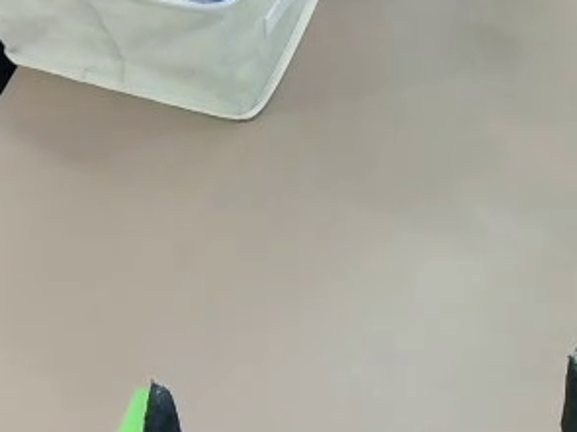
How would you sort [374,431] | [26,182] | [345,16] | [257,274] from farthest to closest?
[345,16]
[26,182]
[257,274]
[374,431]

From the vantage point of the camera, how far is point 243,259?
0.555 meters

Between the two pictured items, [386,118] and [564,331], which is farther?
[386,118]

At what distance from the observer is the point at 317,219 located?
0.566 m

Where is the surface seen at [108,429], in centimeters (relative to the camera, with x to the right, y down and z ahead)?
(-13.3, 15.9, 49.9)

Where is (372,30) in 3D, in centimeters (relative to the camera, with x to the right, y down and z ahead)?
(7.9, -17.5, 64.9)

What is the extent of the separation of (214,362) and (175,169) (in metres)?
0.172

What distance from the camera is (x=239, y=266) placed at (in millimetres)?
552

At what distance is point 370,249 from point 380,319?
0.191ft

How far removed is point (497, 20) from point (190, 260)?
1.214 ft

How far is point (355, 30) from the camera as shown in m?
0.650

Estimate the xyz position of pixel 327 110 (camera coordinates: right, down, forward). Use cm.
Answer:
(3.4, -9.2, 61.1)

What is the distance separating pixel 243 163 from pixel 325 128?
7.7 centimetres

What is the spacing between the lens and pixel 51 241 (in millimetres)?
570

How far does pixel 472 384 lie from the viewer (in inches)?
19.69

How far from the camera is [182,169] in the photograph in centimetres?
59.4

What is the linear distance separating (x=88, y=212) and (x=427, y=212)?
0.917 ft

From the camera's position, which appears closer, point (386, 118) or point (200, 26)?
point (200, 26)

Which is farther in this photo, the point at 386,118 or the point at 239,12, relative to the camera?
the point at 386,118

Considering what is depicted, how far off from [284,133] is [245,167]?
0.149 ft

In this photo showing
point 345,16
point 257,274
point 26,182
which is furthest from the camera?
point 345,16

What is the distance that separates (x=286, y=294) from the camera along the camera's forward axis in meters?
0.540

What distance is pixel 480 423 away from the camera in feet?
1.596
